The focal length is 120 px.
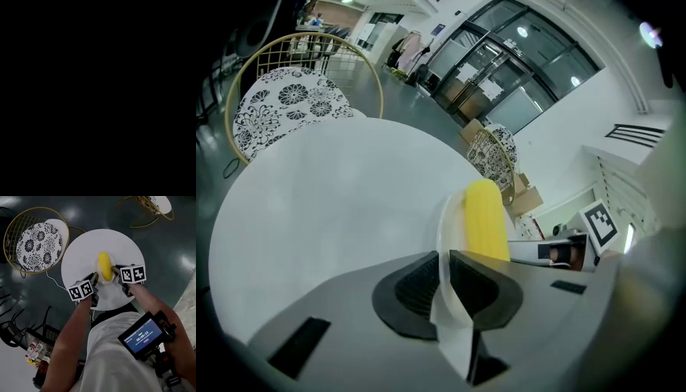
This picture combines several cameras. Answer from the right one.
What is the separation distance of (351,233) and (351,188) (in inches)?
1.66

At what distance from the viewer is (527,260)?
0.414 ft

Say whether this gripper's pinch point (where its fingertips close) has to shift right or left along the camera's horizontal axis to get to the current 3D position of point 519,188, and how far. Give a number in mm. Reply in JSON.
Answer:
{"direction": "right", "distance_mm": 1487}

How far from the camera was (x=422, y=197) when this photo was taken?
14.5cm

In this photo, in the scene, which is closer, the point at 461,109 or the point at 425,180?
the point at 425,180

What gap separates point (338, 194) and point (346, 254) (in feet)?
0.171

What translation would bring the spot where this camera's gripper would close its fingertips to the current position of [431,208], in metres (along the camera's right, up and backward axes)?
(-0.021, 0.037, -0.038)

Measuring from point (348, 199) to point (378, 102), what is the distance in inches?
90.25

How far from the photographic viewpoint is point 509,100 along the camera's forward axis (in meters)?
2.245

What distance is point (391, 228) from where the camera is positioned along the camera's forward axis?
0.104 meters

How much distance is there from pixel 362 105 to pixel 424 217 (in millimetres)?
2098

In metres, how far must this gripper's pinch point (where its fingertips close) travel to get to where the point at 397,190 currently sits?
0.086

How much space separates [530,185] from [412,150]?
355.3 centimetres

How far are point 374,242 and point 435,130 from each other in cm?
242.8

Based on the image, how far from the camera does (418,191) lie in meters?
0.145

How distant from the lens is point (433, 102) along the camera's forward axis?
2.700m

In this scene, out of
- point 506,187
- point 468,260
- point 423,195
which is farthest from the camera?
point 506,187

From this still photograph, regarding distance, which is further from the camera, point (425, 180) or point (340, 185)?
point (425, 180)

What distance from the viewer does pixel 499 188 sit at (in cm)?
58.1

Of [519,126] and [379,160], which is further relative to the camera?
[519,126]

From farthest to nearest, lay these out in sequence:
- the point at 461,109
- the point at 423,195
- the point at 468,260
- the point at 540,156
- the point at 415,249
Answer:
the point at 461,109 > the point at 540,156 > the point at 423,195 > the point at 415,249 > the point at 468,260

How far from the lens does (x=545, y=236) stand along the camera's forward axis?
3.018 metres

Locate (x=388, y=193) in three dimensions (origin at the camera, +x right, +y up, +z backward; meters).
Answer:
(-0.058, 0.003, -0.118)

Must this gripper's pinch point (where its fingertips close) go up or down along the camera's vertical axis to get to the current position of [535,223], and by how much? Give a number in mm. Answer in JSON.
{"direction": "down", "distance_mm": 861}

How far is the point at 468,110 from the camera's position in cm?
280.7

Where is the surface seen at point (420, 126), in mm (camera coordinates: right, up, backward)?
(-407, 1248, -1878)

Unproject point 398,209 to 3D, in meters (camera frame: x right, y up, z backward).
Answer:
(-0.047, -0.014, -0.117)
